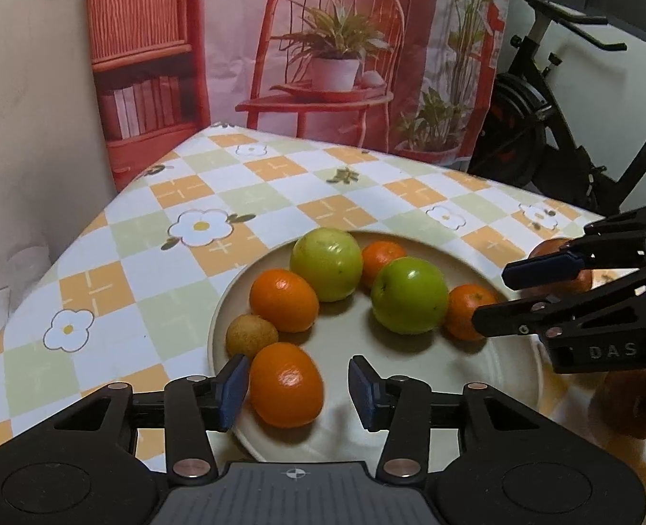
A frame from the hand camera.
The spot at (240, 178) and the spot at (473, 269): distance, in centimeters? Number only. 25.5
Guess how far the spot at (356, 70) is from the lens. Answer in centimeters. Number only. 80.2
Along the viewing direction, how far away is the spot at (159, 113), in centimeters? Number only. 60.5
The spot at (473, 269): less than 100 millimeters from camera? no
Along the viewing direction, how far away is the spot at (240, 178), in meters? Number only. 0.371
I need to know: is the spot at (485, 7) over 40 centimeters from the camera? yes
